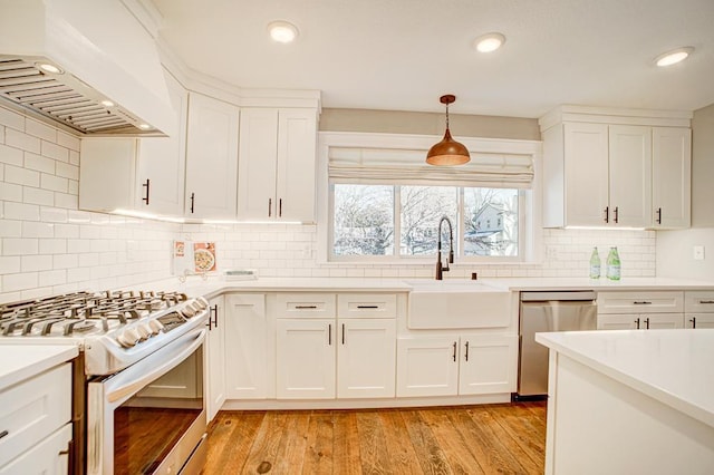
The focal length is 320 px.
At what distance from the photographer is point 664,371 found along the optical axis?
791mm

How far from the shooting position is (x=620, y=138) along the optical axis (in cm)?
277

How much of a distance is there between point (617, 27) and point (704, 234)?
215 cm

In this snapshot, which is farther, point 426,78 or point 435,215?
point 435,215

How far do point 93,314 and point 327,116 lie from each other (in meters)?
2.25

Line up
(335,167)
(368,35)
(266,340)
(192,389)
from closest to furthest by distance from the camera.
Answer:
(192,389) → (368,35) → (266,340) → (335,167)

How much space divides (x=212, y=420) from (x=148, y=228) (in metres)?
1.39

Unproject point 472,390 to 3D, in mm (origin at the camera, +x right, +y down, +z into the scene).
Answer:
(838, 1113, 2338)

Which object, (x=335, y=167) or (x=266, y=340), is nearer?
(x=266, y=340)

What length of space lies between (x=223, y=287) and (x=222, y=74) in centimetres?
149

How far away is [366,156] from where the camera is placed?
9.37 feet

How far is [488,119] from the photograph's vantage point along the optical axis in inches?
117

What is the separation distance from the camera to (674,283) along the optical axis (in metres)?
2.56

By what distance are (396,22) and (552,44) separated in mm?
956

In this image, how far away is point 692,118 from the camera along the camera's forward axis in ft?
9.25

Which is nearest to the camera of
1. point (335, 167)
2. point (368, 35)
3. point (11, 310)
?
point (11, 310)

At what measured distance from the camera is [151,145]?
1.84 meters

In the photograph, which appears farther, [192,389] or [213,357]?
[213,357]

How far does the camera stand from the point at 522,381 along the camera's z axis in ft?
7.82

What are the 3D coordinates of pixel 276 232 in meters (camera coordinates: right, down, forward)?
(-0.70, -0.04, 2.78)

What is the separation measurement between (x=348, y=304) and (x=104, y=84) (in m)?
1.73

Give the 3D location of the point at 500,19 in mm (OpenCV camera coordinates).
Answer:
(764, -1162, 1717)

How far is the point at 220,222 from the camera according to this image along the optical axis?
8.60ft
